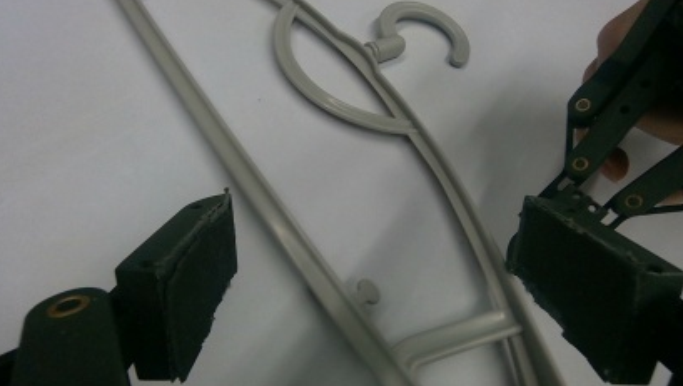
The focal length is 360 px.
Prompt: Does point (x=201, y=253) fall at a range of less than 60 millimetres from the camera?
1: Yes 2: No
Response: 2

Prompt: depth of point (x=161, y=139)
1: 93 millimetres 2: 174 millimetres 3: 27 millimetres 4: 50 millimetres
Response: 2

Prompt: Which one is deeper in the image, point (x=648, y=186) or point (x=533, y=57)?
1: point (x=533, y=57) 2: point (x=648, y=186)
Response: 1

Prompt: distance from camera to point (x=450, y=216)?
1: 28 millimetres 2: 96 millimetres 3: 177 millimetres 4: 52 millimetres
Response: 3

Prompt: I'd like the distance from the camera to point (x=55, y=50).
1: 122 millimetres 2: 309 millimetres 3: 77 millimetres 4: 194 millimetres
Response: 4

